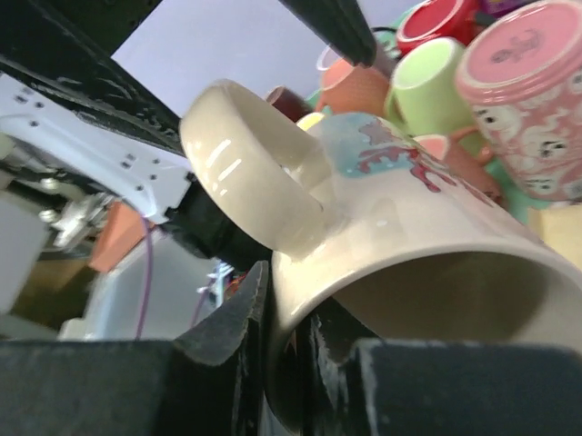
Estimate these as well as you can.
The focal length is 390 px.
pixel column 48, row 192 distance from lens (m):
1.318
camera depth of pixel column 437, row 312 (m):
0.155
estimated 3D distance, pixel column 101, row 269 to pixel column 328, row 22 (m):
0.963
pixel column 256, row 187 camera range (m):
0.096
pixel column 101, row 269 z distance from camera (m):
0.946
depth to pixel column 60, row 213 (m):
1.346
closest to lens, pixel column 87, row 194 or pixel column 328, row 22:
pixel column 328, row 22
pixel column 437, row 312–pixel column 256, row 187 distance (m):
0.099
